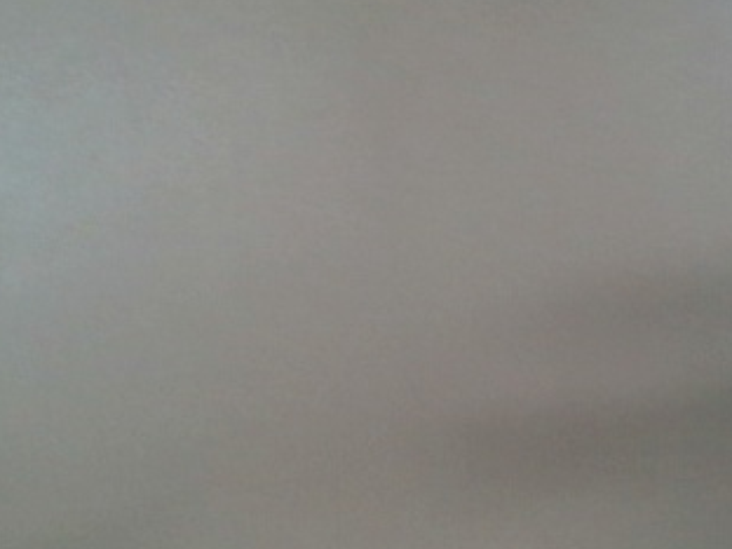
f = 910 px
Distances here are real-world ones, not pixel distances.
Distance, the spot at pixel (188, 529) to the spot at pixel (8, 428)? Roughly is fine. Write numbers in words. Answer: ten centimetres
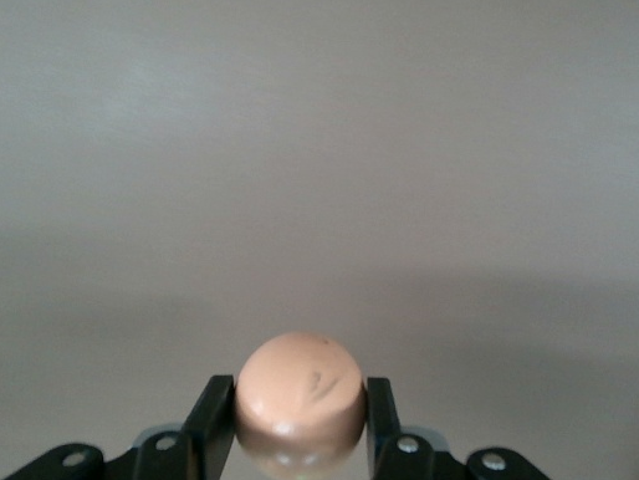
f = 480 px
Distance, the spot at pixel (87, 93) to the spot at pixel (617, 107)? Roughly is fine. Write numbers in words. Answer: thirty-six centimetres
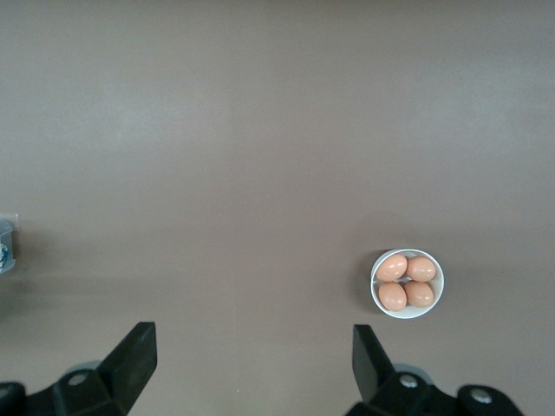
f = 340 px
Distance, the spot at pixel (55, 360) to the spot at pixel (405, 217)? Roughly is fine. Write numbers in words. Answer: sixty-nine centimetres
